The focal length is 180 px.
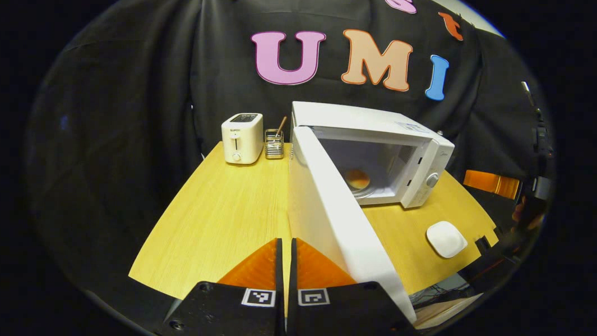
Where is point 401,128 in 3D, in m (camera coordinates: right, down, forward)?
(0.240, -0.100, 0.355)

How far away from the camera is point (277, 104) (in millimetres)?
765

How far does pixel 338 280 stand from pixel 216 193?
1.517ft

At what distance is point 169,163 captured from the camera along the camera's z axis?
64.7 centimetres

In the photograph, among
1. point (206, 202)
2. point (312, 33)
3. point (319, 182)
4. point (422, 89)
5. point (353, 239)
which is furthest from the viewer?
point (422, 89)

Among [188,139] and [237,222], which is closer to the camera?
[237,222]

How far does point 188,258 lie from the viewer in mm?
271

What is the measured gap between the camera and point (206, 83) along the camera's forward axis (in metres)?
0.66

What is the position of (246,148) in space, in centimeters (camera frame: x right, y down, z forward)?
(-17.7, -7.4, 58.8)

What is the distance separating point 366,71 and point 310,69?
0.24 metres

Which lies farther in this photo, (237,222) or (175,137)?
(175,137)

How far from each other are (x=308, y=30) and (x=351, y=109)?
1.541 ft

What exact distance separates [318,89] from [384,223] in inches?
25.25

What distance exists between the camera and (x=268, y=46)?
0.60 metres

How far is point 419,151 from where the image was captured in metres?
0.36

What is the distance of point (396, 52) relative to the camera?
53.8 cm

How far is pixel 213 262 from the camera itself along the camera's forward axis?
0.917ft

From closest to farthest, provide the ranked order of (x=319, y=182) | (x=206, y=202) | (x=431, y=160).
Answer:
1. (x=319, y=182)
2. (x=431, y=160)
3. (x=206, y=202)

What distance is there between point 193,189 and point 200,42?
74.5 centimetres

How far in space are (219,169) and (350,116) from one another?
18.01 inches

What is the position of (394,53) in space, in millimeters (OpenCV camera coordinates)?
(432, -559, 542)

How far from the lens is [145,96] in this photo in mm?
404

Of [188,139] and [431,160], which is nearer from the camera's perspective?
[431,160]
